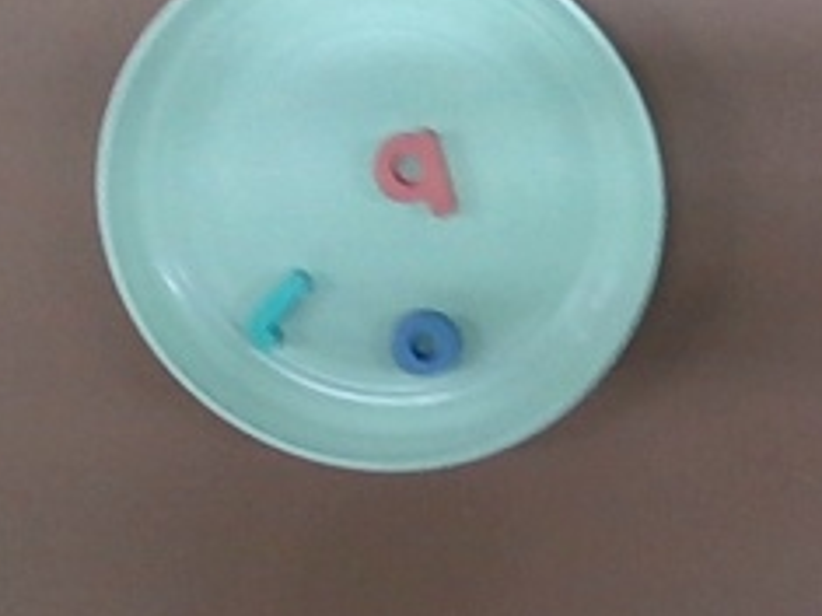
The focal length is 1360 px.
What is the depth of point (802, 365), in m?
0.51
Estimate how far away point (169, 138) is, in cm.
48.8
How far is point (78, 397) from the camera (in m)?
0.52
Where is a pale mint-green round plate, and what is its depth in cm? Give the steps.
Position in the image: (351, 33)
Opposite edges: (99, 196), (662, 196)
Span in pixels = 662 − 99 = 563 px
Actual span ≈ 19.8 cm
Depth = focal length × actual span / span in pixels = 1360 × 19.8 / 563 = 47.8 cm
